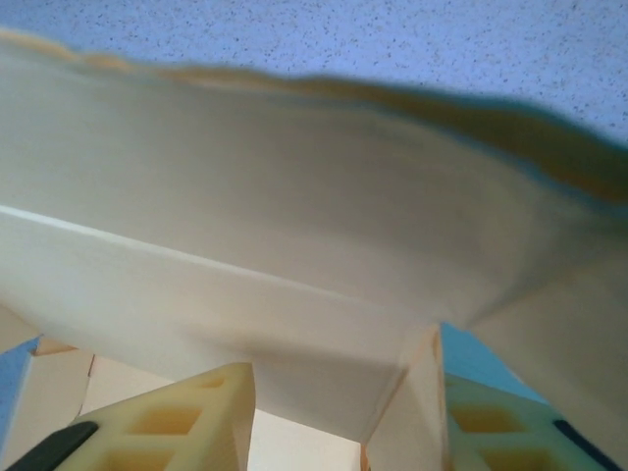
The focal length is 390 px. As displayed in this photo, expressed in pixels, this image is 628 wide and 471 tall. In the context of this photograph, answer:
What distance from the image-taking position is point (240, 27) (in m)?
0.367

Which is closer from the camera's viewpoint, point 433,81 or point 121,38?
point 433,81

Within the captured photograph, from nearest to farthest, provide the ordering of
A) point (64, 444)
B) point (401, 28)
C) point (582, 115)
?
point (64, 444)
point (582, 115)
point (401, 28)

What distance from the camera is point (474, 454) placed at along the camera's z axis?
2.17 inches

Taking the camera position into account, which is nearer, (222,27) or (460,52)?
(460,52)

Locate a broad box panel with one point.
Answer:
(294, 216)

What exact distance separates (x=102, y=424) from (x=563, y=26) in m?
0.410

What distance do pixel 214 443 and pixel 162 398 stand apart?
0.61 inches

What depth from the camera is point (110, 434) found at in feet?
0.199

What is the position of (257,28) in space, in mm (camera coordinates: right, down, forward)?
(-55, -200, 363)

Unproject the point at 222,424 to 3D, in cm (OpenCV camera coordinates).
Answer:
(-1.6, 3.3, 6.7)

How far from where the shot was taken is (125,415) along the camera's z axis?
6.6cm

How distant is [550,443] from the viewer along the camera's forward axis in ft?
0.187

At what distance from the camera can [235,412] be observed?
0.077 metres

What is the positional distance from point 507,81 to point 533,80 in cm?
1.9

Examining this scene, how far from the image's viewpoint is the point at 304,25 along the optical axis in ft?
1.172

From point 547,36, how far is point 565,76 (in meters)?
0.047

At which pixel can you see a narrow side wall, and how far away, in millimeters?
(417, 412), 71 millimeters

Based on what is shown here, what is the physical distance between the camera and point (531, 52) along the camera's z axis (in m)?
0.309
